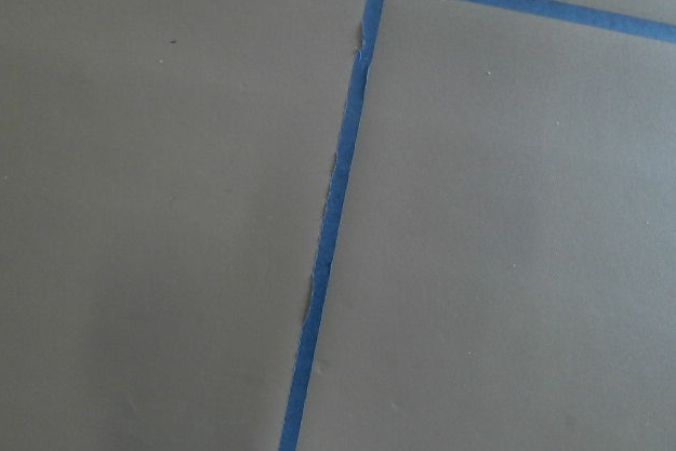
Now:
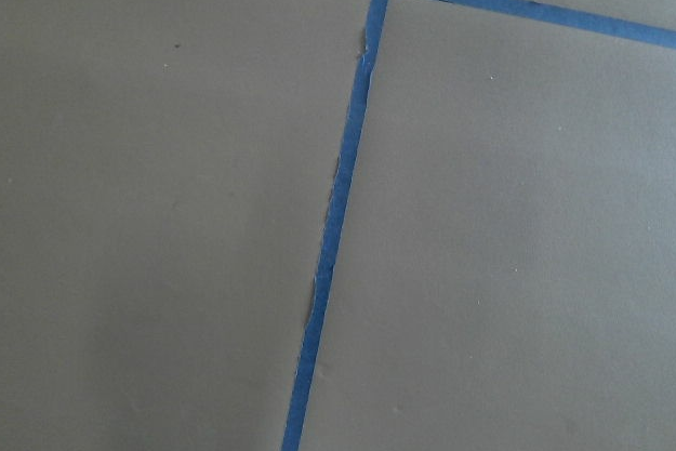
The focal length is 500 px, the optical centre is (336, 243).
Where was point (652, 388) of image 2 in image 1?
[651, 383]
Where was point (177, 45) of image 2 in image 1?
[174, 41]
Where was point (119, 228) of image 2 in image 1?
[116, 225]
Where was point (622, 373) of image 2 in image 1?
[621, 368]
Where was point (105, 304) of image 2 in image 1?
[102, 301]
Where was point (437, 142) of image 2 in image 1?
[435, 137]
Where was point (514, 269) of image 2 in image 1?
[512, 265]
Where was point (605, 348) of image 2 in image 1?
[603, 343]
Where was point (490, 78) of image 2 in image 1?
[488, 73]
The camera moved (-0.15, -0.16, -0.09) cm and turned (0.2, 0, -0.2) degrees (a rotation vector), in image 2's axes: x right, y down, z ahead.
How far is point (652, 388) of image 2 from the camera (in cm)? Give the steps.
Same point in image 1: (651, 383)
Lens distortion: small
Corrected for the turn = (651, 383) rotated by (-0.2, 0, 0.2) degrees = (651, 386)
Shift in y = 386 - 388 = -2 px, too small to triangulate
Depth ≈ 30.9 cm
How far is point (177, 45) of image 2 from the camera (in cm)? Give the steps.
Same point in image 1: (174, 41)
Lens distortion: small
Corrected for the turn = (174, 41) rotated by (-0.2, 0, 0.2) degrees = (175, 42)
Shift in y = 42 - 45 = -3 px, too small to triangulate
Depth ≈ 30.7 cm
